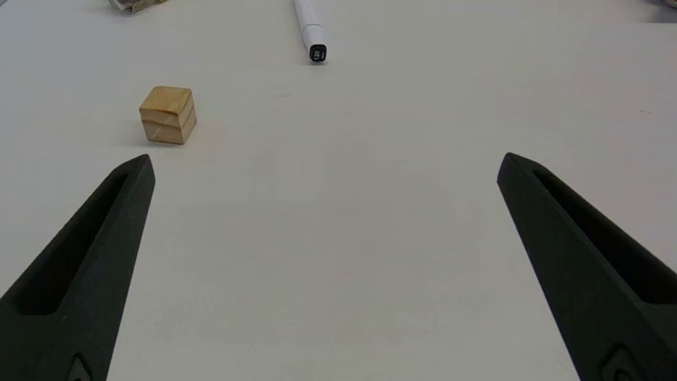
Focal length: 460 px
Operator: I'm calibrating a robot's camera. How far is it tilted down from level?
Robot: 44 deg
